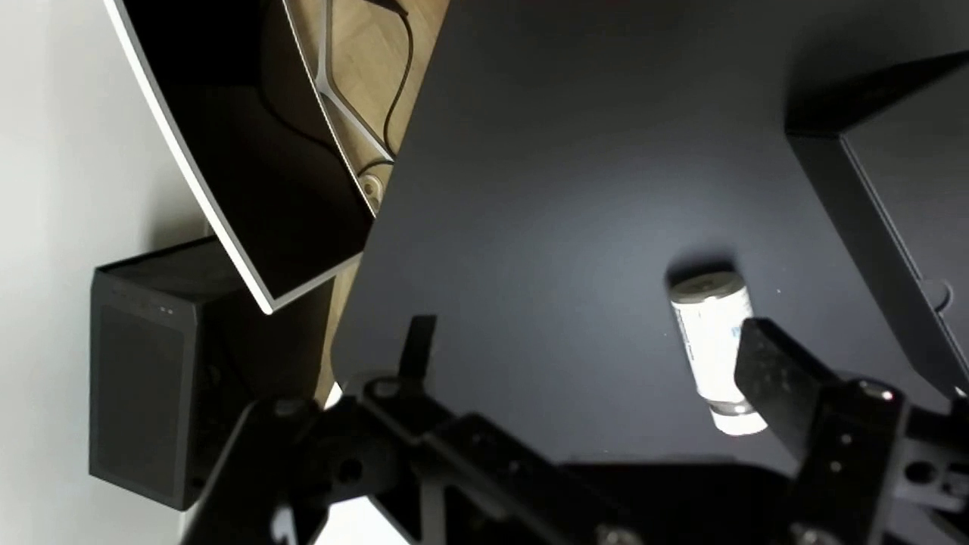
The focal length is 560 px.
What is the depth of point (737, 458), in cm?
44.5
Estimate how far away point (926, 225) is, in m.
0.275
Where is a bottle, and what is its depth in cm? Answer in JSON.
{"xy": [706, 341], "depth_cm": 36.5}
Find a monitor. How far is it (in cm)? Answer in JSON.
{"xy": [250, 137], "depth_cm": 99.2}
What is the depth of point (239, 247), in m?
0.807
